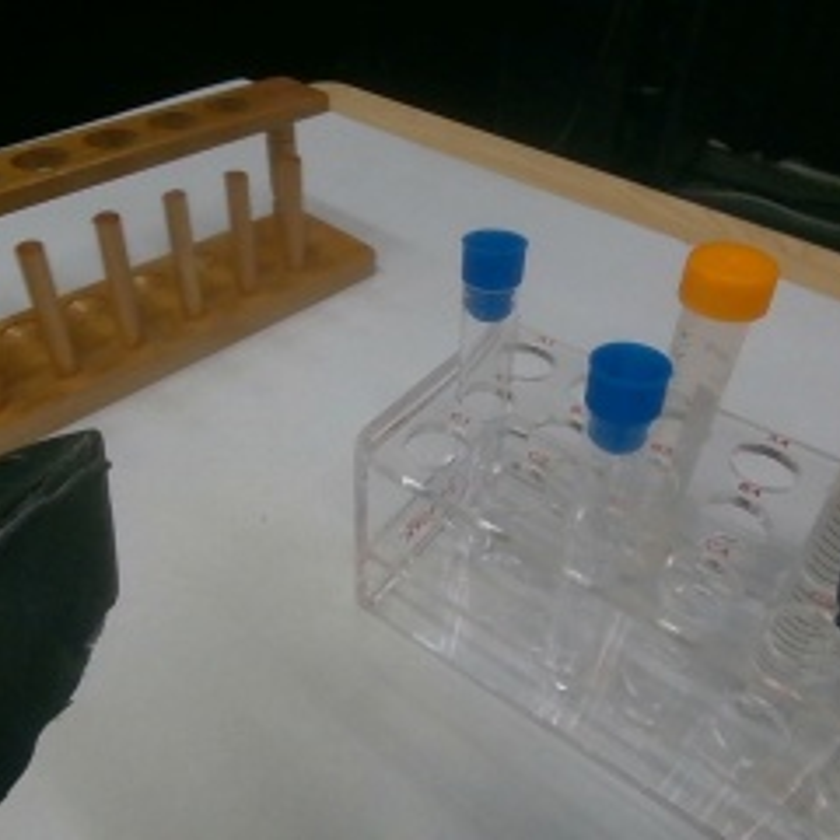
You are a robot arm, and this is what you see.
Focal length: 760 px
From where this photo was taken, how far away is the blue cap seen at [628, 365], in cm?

15.4 cm

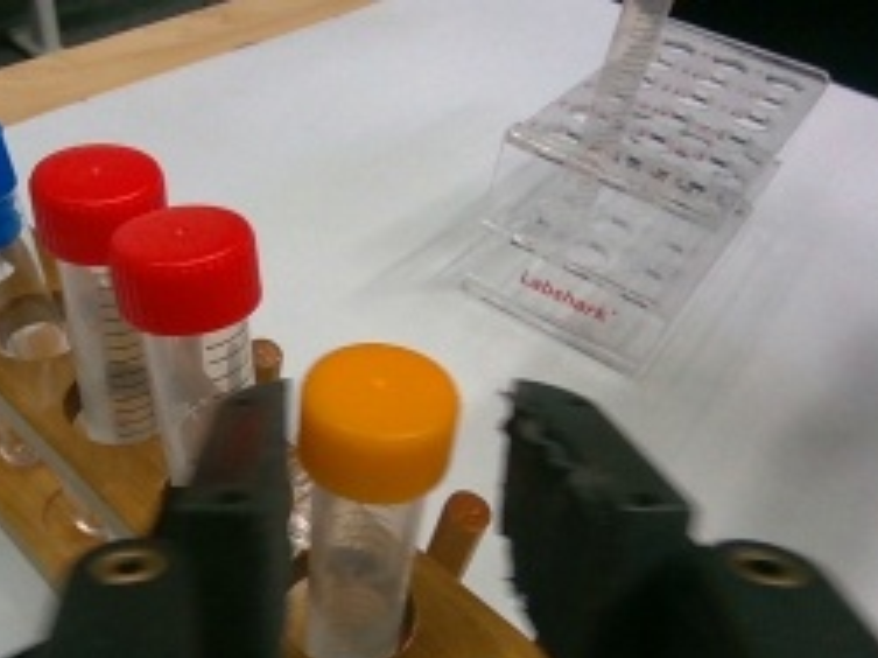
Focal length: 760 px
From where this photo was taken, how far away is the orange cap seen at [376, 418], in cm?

8.0 cm

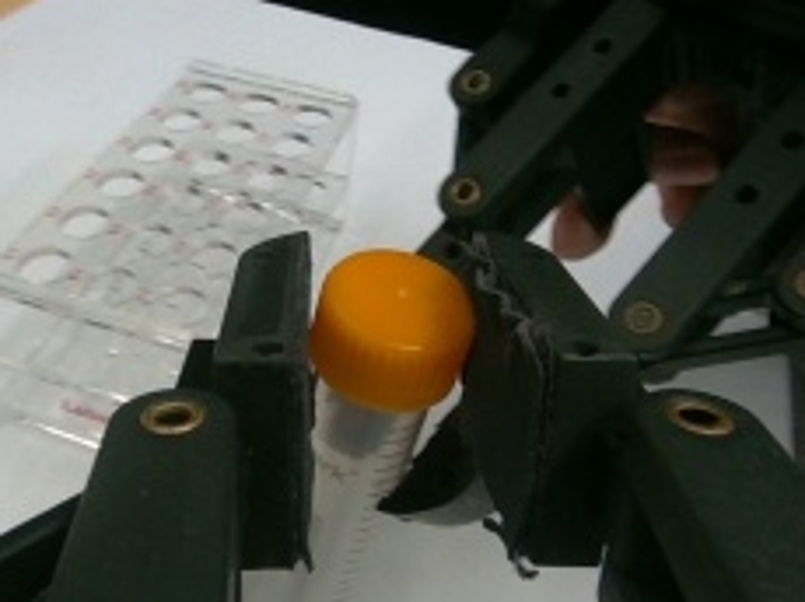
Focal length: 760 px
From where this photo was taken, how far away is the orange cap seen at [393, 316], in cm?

8.7 cm

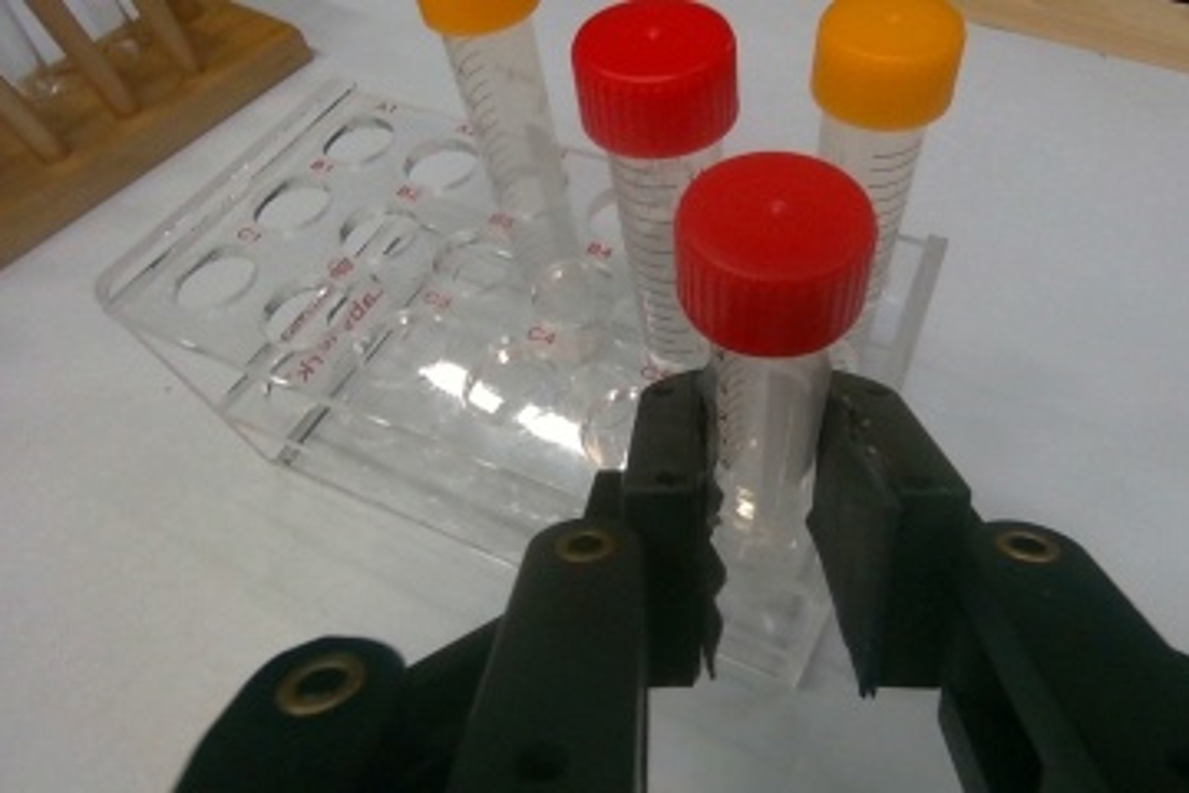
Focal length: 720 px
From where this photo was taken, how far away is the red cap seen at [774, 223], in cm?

5.8 cm

